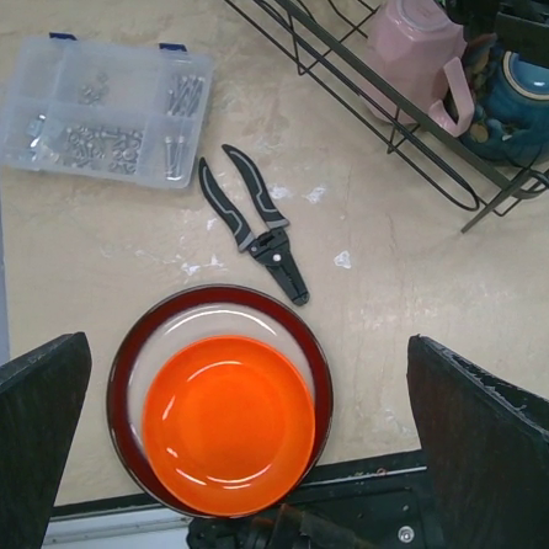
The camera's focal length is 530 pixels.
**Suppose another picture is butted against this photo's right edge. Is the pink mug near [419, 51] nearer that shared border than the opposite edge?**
yes

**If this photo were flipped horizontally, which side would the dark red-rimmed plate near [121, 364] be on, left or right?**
right

